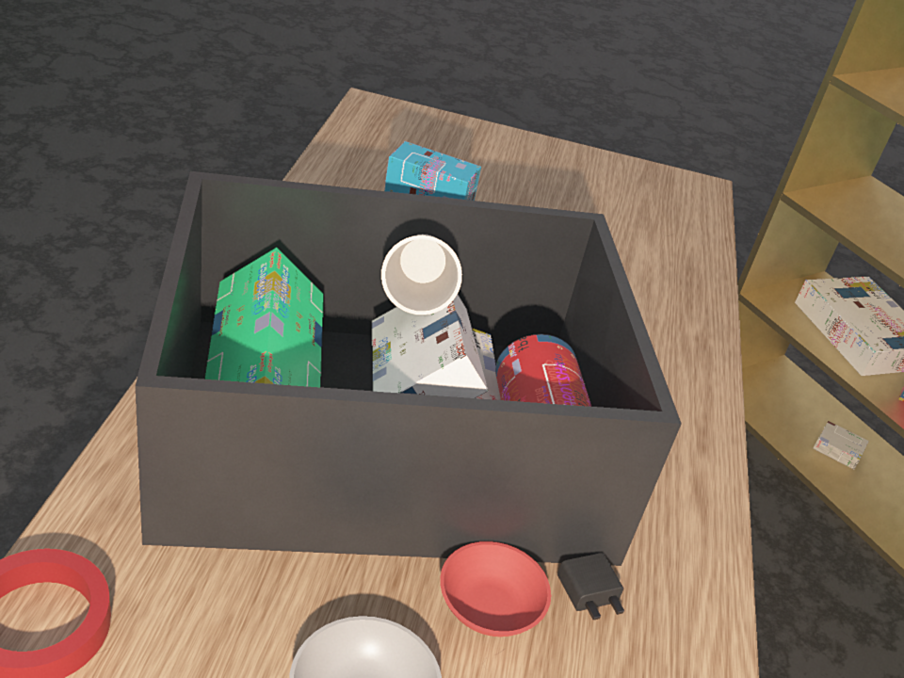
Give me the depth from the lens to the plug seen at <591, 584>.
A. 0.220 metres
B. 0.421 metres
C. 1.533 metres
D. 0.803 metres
D
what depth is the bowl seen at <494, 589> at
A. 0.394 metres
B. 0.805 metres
B
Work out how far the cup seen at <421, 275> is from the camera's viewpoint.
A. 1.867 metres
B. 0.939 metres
B
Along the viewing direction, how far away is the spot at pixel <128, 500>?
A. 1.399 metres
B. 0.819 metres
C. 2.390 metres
B
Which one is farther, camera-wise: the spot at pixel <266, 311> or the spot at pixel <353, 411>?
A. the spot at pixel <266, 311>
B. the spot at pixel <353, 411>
A
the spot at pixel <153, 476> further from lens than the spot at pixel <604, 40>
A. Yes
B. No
B
